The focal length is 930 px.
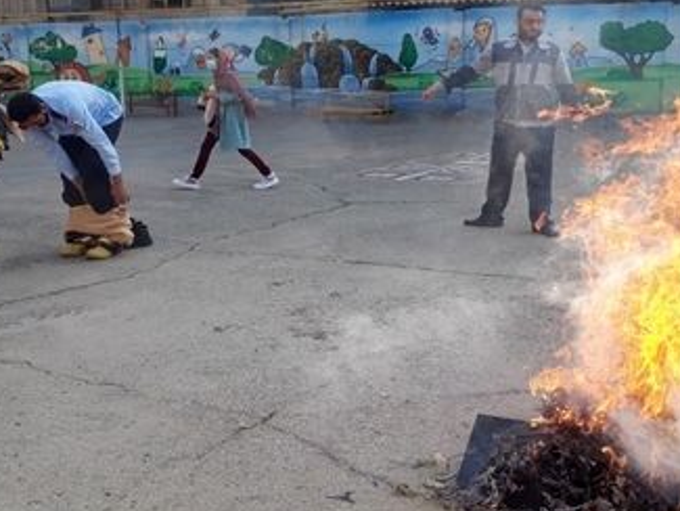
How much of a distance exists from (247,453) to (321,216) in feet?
14.8

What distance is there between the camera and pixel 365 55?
58.0 ft

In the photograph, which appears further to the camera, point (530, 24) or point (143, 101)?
point (143, 101)

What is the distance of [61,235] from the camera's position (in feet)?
23.4

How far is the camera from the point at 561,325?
4.68 meters

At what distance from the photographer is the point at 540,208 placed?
22.4 feet

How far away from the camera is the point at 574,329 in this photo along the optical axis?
455 centimetres

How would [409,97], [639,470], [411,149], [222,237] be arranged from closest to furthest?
[639,470] → [222,237] → [411,149] → [409,97]

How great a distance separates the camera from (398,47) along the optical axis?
56.9 ft

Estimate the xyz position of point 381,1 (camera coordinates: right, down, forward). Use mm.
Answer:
(789, -4816, 17499)

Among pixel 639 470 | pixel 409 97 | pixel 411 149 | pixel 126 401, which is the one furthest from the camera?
pixel 409 97

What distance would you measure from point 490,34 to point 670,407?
14.2 meters

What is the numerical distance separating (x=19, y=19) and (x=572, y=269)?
2045 centimetres

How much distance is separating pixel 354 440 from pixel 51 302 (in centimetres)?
252

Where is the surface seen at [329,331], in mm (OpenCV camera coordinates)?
(-54, 378, 4647)

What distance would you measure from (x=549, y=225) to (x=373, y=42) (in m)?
11.4

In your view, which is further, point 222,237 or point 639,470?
point 222,237

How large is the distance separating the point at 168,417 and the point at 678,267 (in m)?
1.95

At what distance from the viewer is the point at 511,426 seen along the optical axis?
3.16 metres

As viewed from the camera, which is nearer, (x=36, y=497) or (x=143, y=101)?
(x=36, y=497)

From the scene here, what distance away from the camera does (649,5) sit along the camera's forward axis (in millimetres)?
14954

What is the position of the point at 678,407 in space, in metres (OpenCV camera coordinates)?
(1.04, 0.46, 2.92)

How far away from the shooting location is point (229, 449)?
133 inches
